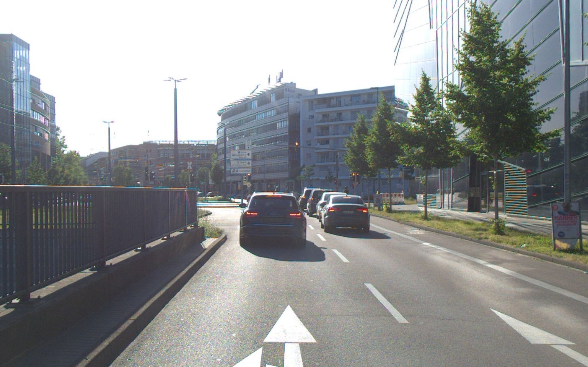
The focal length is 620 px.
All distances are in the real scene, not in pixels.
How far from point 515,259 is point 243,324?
30.6ft

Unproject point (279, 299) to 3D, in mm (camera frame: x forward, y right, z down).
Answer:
(8819, -207, 1594)

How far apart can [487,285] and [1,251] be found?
26.1ft

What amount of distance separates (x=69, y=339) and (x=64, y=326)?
174 mm

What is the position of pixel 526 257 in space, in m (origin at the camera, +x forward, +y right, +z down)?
(15.14, 5.69, 1.73)

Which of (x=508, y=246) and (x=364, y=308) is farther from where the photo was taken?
(x=508, y=246)

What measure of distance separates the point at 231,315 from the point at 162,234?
15.1ft

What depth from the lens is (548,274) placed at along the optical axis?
12012 mm

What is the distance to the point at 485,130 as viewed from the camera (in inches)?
796

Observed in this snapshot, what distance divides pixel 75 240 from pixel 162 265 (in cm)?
434

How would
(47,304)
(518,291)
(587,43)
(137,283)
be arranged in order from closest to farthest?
(47,304)
(137,283)
(518,291)
(587,43)

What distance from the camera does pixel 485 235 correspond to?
784 inches

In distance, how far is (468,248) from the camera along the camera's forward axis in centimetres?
1737

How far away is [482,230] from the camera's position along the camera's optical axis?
2269 centimetres

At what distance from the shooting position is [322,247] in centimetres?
1686

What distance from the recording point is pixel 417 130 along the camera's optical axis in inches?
1172

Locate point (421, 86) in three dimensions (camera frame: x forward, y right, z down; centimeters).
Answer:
(3076, 631, -459)

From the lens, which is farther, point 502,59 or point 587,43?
point 502,59

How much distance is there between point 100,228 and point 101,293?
98 cm

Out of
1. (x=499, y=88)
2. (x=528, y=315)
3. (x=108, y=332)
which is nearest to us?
(x=108, y=332)

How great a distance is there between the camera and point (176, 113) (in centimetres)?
6291

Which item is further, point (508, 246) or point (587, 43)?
point (508, 246)

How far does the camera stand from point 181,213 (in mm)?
14374
